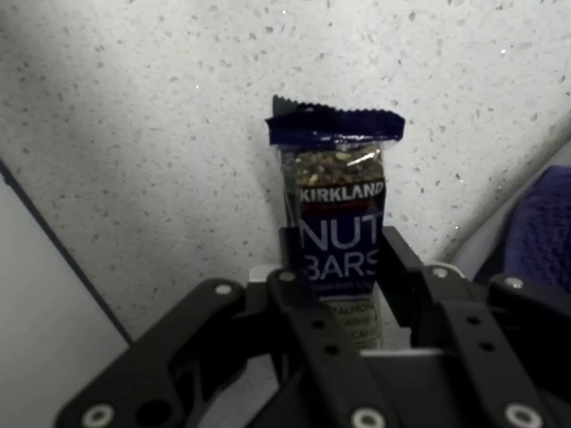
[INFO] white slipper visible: False
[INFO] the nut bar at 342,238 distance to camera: 0.151 metres
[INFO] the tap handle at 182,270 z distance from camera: Not in this picture
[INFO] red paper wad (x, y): Red paper wad not found
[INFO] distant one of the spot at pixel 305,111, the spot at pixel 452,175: The spot at pixel 452,175
